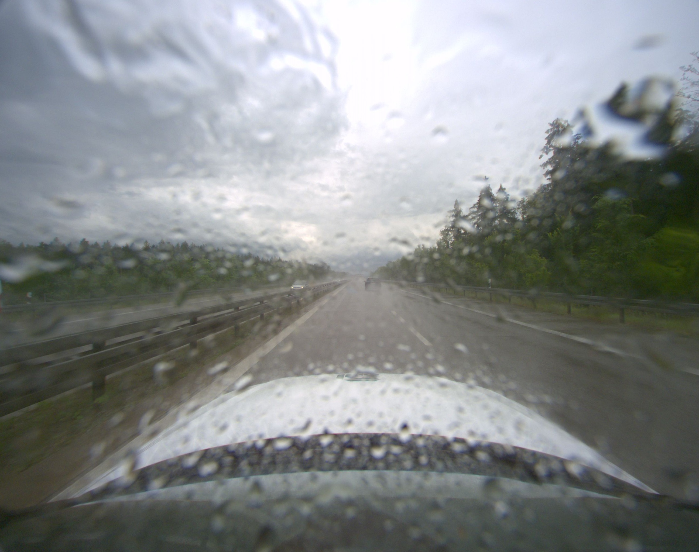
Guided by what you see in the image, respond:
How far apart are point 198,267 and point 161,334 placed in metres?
32.8

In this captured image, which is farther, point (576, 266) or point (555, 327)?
point (576, 266)

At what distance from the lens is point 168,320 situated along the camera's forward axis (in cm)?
459

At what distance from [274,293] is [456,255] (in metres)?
24.2

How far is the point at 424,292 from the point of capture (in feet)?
135

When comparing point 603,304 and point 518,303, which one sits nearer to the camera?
point 603,304

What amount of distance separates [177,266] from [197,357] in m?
27.6

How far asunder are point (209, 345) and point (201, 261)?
3076 centimetres

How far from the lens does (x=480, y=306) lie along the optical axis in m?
16.5

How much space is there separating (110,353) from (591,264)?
1780cm

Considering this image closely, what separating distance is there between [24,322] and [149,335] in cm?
737

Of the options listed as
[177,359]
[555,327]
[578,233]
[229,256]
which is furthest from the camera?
[229,256]

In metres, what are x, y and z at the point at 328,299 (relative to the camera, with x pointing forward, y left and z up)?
(18.30, 1.81, -1.75)

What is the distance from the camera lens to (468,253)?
1075 inches

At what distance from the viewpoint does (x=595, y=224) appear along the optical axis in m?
12.4

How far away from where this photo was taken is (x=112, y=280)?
2047 cm

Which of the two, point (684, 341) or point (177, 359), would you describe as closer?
point (177, 359)

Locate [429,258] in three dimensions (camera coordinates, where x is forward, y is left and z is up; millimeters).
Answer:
(40945, -11749, 2519)

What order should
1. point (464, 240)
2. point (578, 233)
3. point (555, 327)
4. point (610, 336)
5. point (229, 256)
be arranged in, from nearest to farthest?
point (610, 336) < point (555, 327) < point (578, 233) < point (464, 240) < point (229, 256)

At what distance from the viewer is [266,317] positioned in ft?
34.9

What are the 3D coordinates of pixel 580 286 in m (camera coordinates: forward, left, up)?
(13.96, -12.09, -0.61)

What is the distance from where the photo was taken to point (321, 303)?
14.9 meters

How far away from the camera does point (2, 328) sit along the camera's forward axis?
7.60 meters
